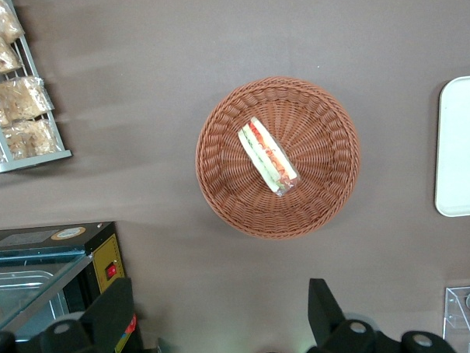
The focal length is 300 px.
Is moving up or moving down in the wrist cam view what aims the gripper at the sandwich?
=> up
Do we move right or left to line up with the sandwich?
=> right
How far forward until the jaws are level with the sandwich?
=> 35.1 centimeters
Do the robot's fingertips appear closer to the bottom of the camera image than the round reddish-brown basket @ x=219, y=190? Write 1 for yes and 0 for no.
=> 1
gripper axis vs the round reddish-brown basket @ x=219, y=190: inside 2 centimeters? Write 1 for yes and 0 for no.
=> 0
